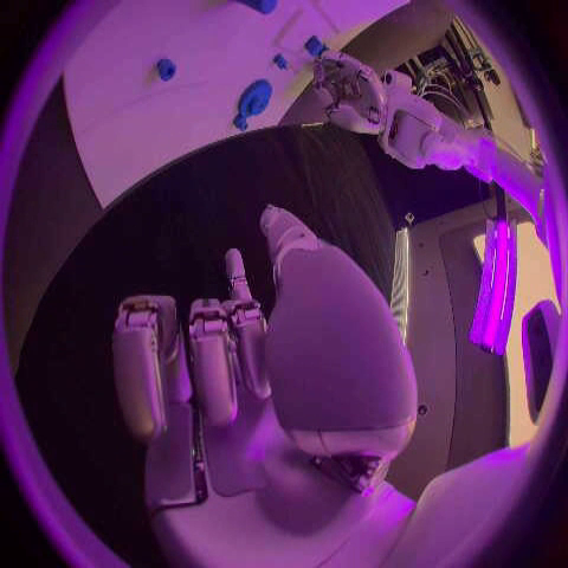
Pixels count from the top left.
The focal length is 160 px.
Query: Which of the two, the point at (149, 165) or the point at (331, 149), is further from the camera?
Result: the point at (331, 149)
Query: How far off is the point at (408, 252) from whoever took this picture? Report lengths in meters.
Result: 1.85 metres
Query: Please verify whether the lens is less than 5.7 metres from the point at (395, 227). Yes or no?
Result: yes
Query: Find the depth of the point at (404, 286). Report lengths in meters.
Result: 1.57 metres
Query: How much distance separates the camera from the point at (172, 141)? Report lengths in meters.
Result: 0.15 metres
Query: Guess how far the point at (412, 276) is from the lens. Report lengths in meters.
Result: 1.58 metres
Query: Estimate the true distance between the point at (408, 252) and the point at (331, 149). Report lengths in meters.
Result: 1.64 metres
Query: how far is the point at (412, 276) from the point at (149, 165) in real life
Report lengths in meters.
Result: 2.32 metres
